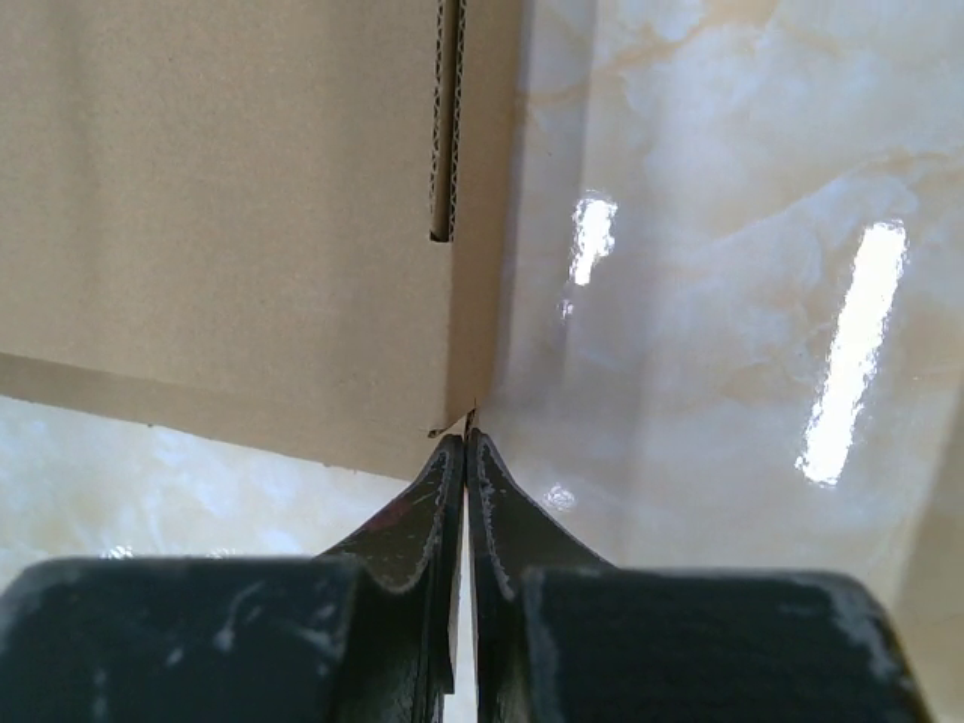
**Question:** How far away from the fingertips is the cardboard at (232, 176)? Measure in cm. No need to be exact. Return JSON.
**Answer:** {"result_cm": 8}

